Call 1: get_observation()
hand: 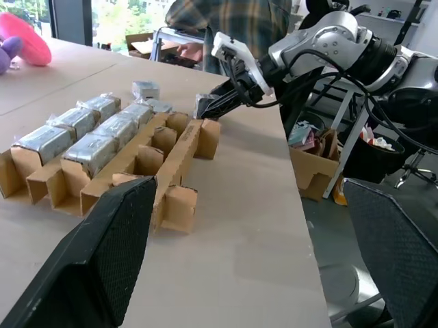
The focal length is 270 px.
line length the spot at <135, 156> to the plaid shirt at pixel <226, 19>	84.1 centimetres
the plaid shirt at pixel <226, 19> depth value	93.6 centimetres
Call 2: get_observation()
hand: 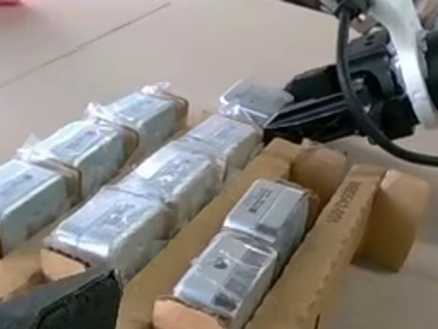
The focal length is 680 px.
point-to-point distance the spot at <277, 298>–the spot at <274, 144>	11.9 centimetres
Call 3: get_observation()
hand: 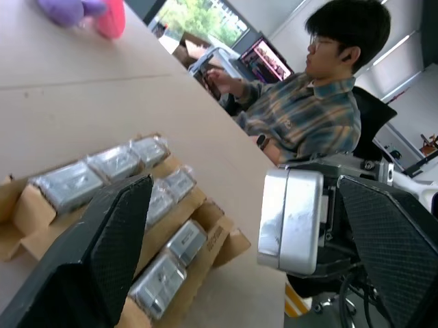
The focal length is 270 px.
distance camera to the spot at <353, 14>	81.2 centimetres
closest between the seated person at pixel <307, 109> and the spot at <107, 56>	The spot at <107, 56>
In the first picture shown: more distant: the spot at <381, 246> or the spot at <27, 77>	The spot at <27, 77>
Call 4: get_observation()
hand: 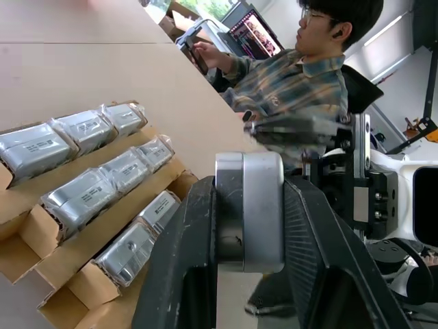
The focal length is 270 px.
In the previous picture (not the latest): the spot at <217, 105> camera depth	74.6 centimetres
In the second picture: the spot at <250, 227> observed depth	26.5 centimetres
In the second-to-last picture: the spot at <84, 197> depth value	20.2 centimetres
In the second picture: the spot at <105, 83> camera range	49.7 centimetres
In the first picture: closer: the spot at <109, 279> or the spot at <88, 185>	The spot at <109, 279>
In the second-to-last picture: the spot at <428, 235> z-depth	6.1 centimetres
